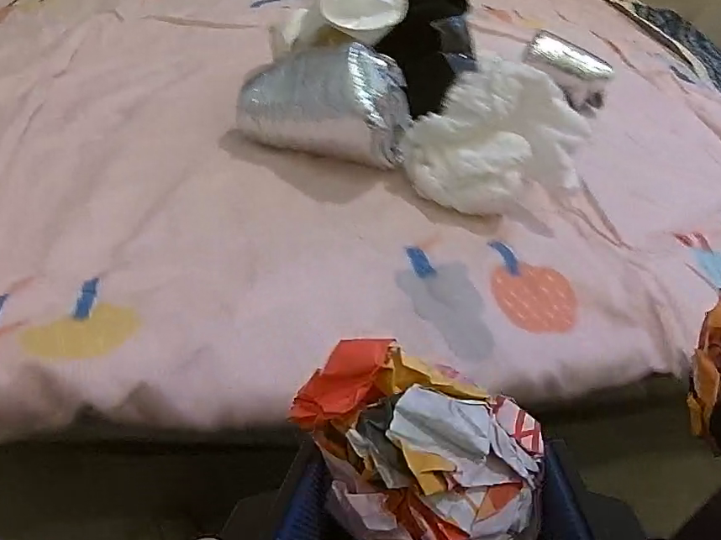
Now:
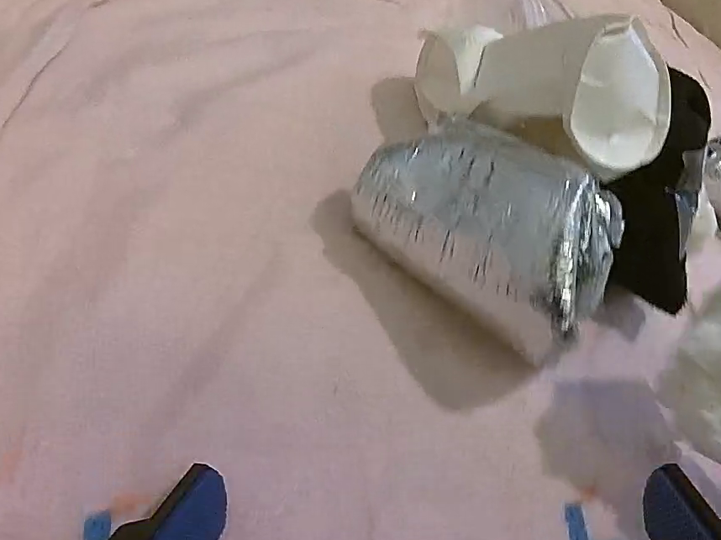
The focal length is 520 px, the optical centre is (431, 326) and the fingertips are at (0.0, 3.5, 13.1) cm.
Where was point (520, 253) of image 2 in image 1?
[336, 100]
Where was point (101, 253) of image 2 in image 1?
[86, 184]
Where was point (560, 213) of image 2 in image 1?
[348, 68]
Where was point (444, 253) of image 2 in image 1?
[297, 121]
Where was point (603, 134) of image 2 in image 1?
[352, 17]
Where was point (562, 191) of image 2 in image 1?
[346, 57]
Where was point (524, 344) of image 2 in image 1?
[367, 155]
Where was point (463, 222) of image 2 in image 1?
[300, 99]
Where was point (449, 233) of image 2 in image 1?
[296, 108]
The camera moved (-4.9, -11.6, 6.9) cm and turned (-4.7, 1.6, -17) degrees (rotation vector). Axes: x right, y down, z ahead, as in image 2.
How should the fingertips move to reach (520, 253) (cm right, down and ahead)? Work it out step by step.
Same point in image 1: (336, 100)
Lens distortion: too large to triangulate
Depth ≈ 14.6 cm
Right of the camera = (x − centre x) × depth ÷ focal length = (520 − 431) × 14.6 ÷ 520 = 2.5 cm
Down from the camera = (y − centre y) × depth ÷ focal length = (253 − 326) × 14.6 ÷ 520 = -2.0 cm
From the fingertips = (right, down, depth) − fingertips = (2.5, -2.0, 14.6) − (0.0, 3.5, 13.1) = (2.5, -5.5, 1.5) cm
Between the fingers? no
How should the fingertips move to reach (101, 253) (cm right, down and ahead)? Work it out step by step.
Same point in image 1: (86, 184)
Lens distortion: too large to triangulate
Depth ≈ 12.9 cm
Right of the camera ≈ -9.7 cm
Down from the camera ≈ -2.1 cm
From the fingertips = (right, down, depth) − fingertips = (-9.7, -2.1, 12.9) − (0.0, 3.5, 13.1) = (-9.7, -5.6, -0.2) cm
Between the fingers? no
